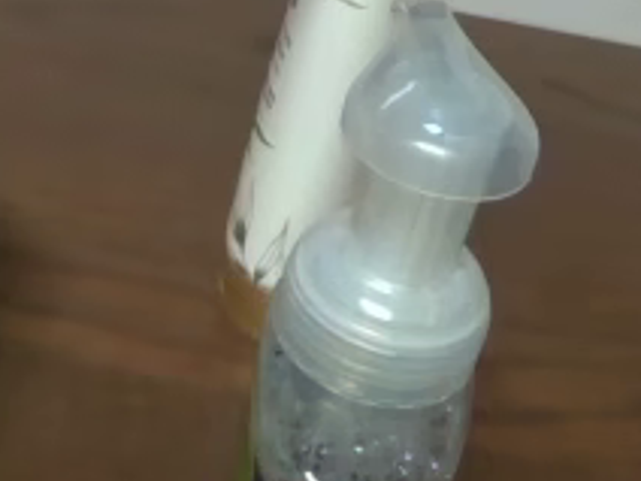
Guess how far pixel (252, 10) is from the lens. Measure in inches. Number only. 21.6
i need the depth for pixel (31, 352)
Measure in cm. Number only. 32.3
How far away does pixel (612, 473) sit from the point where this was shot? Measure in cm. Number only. 34.3
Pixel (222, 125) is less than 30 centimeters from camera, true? No.
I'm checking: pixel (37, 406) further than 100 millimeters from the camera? Yes.
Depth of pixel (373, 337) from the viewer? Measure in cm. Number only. 17.6
